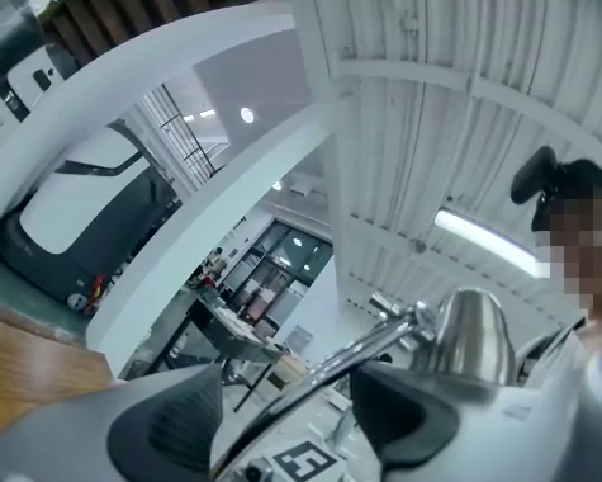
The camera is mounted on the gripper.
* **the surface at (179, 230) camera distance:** 834 mm
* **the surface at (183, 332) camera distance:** 1129 mm
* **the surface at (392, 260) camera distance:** 2768 mm
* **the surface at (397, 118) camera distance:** 1387 mm
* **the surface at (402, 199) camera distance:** 1943 mm
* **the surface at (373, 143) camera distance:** 1702 mm
